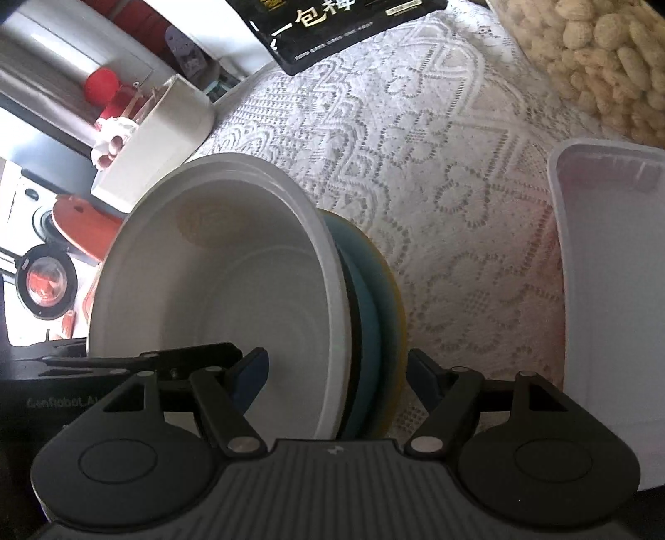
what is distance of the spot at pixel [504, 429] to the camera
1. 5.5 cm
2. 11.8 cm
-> 1
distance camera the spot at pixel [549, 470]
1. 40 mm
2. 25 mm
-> 1
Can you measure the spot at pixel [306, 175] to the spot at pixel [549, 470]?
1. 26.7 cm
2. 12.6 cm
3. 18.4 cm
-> 1
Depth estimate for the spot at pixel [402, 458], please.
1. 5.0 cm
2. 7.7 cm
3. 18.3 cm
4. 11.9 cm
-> 1
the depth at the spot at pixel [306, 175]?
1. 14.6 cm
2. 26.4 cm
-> 2
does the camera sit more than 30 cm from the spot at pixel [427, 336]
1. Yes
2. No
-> 2
